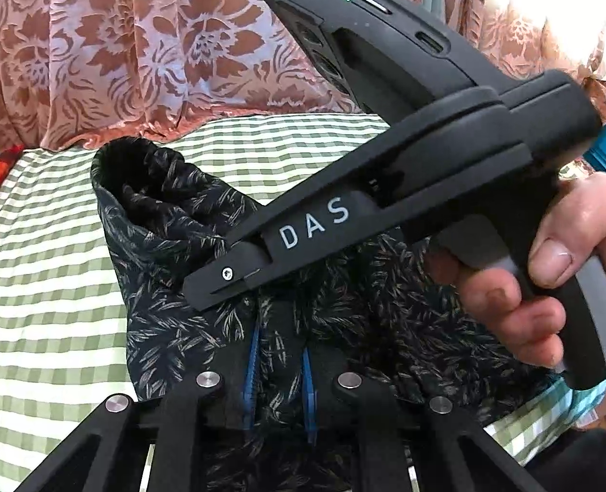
Relative to the camera, pixel (222,445) sits at a depth of 61 mm.
In the comparison between pixel (155,214) and pixel (303,128), the closer to the camera is pixel (155,214).
The distance from the camera to pixel (133,411) comes out to 58 mm.
Between pixel (170,491) and pixel (64,126), the one more in the foreground is pixel (170,491).
The estimated distance from pixel (251,361) to pixel (303,128) is 425 mm.
The distance separating pixel (170,491) and pixel (222,445) is roughly 25 mm.
From where the picture was taken, pixel (251,361) is about 85 mm away.
